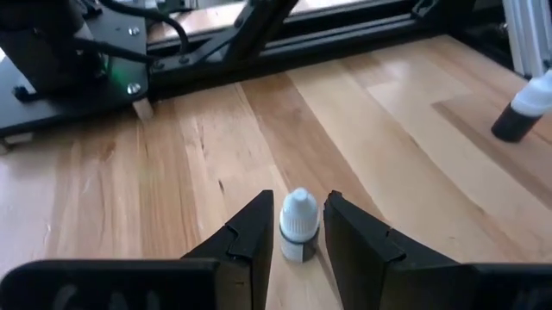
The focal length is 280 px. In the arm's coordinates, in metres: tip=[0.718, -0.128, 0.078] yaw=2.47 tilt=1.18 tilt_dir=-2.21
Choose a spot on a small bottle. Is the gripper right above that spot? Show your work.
Small bottle: pixel (300, 225)
Spot straight below the gripper: (304, 219)
Gap right in the image: about -0.001 m
Gap up in the image: about 0.000 m
Image right, in the arm's axes = (cos(yaw), sin(yaw)) = (cos(2.47), sin(2.47)) = (-0.783, 0.622)
Image up, in the arm's axes = (-sin(yaw), cos(yaw)) = (-0.622, -0.783)
Move = gap right * image right + gap up * image up = -0.001 * (-0.783, 0.622) + 0.000 * (-0.622, -0.783) = (0.001, -0.001) m
New position = tip + move = (0.718, -0.128) + (0.001, -0.001) = (0.719, -0.129) m
Length of the move = sqrt(0.001^2 + (-0.001)^2) = 0.001 m
Lined up (within 0.02 m)? 0.001 < 0.02, so yes
